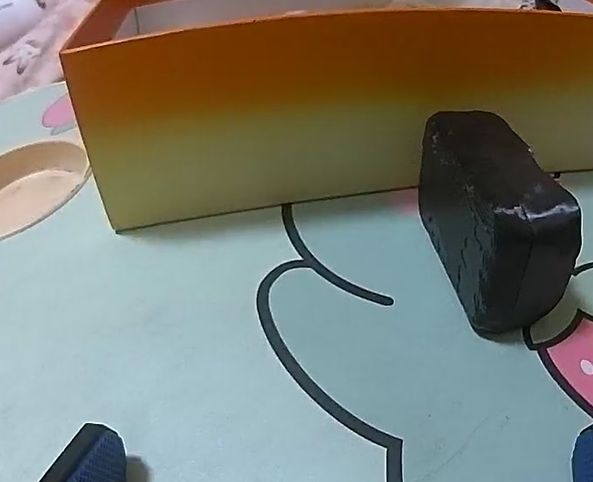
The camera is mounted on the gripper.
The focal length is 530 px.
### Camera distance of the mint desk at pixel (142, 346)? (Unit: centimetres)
roughly 14.0 centimetres

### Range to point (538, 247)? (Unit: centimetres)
roughly 11.3 centimetres

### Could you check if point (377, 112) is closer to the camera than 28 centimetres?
yes

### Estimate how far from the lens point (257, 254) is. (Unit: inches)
roughly 6.5 inches

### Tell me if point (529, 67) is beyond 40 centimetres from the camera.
no

